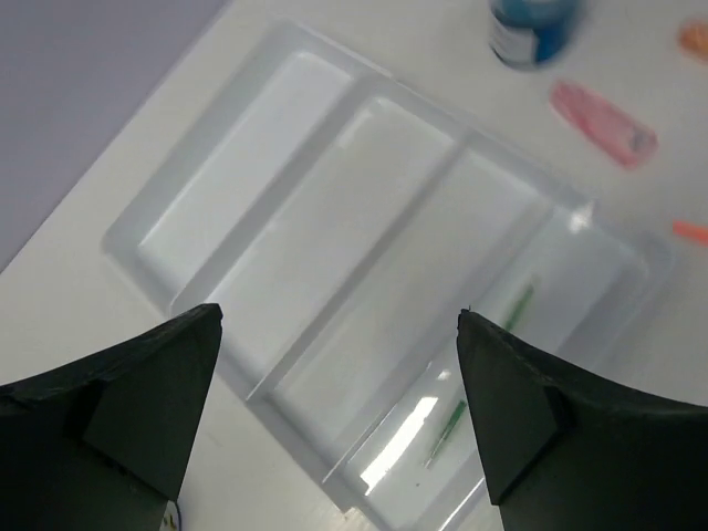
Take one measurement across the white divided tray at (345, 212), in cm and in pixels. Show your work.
Physical size ~ 26.7 cm
Opposite edges: (255, 413), (486, 134)
Size in pixels = sqrt((486 - 255)**2 + (413 - 134)**2) = 362 px
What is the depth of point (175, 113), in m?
0.444
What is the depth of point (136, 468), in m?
0.094
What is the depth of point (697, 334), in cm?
27.7
